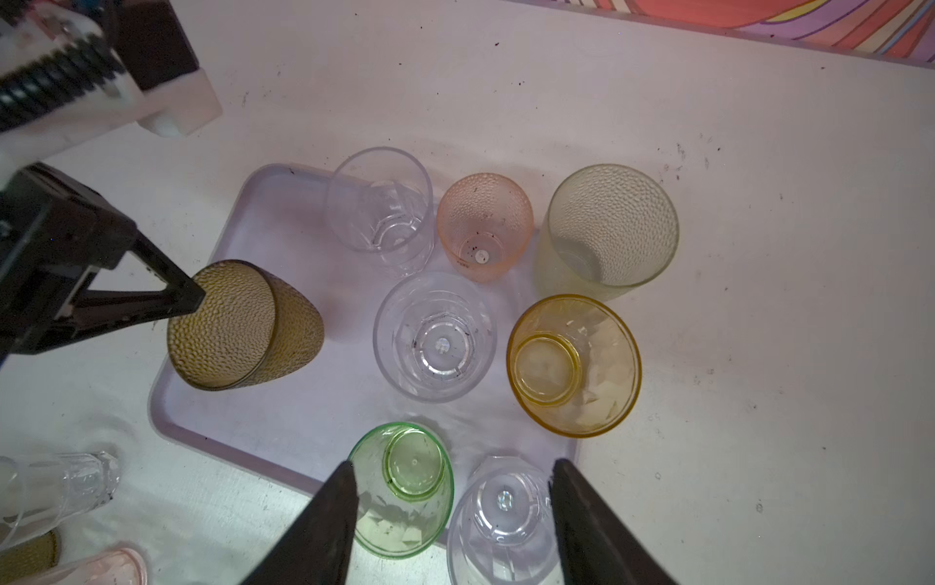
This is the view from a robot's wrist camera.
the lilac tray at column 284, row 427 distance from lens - 11.6 in
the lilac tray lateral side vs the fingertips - left
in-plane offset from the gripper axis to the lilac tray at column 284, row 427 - left by 5.7 in, down by 5.8 in
